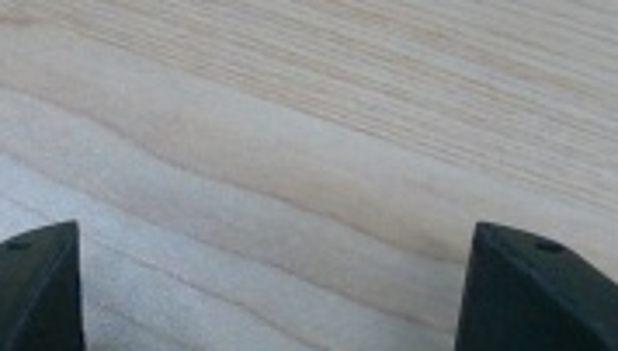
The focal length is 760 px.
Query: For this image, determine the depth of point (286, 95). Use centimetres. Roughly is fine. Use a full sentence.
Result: From the viewpoint of this photo, point (286, 95) is 14cm away.
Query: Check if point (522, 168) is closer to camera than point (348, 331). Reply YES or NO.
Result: NO.
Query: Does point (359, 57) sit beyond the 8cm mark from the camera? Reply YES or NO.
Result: YES.
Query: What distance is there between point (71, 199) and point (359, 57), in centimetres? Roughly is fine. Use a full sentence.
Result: In the real scene, point (71, 199) and point (359, 57) are separated by 6cm, point to point.
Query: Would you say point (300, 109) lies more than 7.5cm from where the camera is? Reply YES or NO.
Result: YES.
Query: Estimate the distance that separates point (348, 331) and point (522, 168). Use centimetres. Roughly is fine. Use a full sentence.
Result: The vector from point (348, 331) to point (522, 168) has a length of 4cm.
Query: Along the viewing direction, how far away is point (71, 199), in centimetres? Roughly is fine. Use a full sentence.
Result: The z-distance from the camera to point (71, 199) is 12cm.
